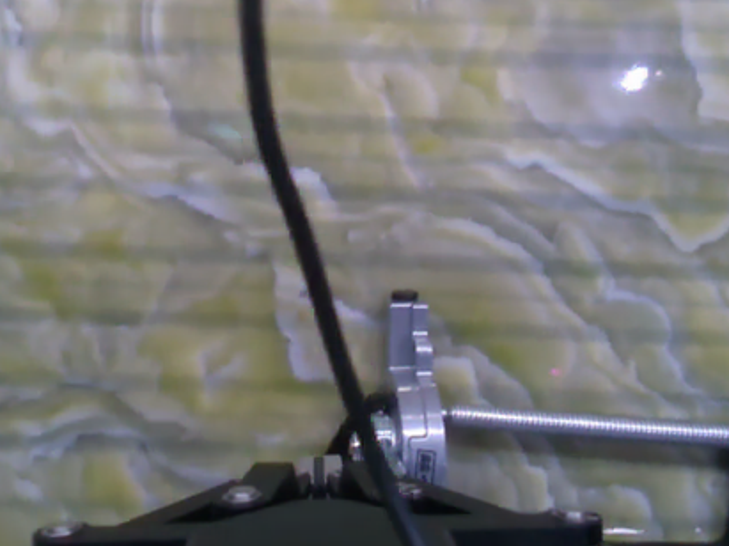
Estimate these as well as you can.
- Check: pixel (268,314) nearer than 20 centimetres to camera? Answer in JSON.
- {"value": false}
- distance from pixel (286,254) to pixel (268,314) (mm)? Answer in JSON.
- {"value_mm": 38}
